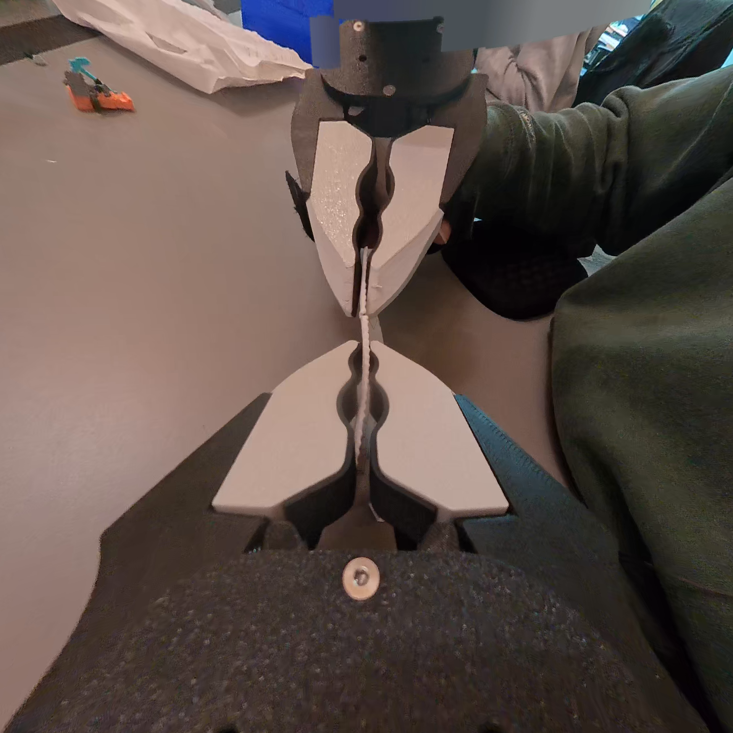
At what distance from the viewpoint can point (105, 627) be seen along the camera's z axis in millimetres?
46

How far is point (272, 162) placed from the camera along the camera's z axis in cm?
31.7

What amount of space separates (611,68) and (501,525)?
129.6 cm

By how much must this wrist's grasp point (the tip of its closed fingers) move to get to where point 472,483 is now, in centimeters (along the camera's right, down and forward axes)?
(2.5, 3.5, -7.5)

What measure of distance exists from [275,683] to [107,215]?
0.29m

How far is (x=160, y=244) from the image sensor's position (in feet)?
0.73

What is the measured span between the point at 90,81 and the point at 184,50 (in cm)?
11.9

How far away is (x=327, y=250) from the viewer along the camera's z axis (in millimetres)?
136

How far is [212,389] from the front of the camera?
17.9cm

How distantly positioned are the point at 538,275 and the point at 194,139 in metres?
0.37

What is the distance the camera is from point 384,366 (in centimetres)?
10.9

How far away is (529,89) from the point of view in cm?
77.5

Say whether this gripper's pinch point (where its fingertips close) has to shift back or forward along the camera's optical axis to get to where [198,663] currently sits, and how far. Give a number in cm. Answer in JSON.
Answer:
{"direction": "back", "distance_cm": 10.4}

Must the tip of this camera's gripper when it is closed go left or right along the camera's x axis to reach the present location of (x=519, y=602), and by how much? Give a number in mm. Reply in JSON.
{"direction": "right", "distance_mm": 24}

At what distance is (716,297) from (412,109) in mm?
198

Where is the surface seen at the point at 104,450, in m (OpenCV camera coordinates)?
(-0.126, 0.040, 0.149)

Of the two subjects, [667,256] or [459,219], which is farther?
[459,219]

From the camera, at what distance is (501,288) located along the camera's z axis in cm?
29.2

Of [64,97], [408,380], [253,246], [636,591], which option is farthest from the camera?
[64,97]

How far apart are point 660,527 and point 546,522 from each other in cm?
15.3

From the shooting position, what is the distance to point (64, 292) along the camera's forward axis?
183 millimetres

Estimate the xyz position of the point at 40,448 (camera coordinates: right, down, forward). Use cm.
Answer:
(-15.0, 3.8, 14.2)

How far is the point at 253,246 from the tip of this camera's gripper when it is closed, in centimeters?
16.3

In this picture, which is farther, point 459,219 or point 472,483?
point 459,219

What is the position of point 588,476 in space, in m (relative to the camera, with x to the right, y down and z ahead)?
(0.142, 0.070, 0.196)

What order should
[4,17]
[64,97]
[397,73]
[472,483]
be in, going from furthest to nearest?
1. [4,17]
2. [64,97]
3. [397,73]
4. [472,483]

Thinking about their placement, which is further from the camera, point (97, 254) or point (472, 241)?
point (472, 241)
